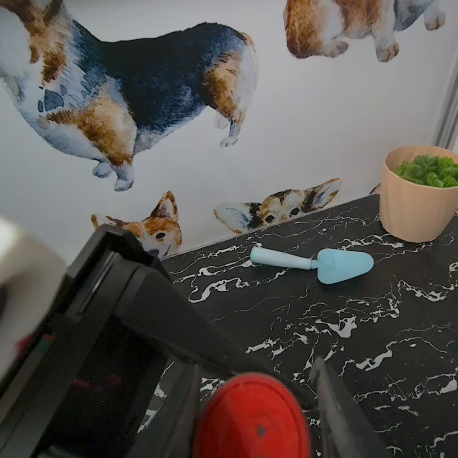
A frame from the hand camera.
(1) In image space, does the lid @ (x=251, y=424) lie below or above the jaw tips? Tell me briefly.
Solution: The lid @ (x=251, y=424) appears below the jaw tips in the picture.
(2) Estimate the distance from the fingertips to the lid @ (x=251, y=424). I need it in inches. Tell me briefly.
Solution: roughly 0.7 inches
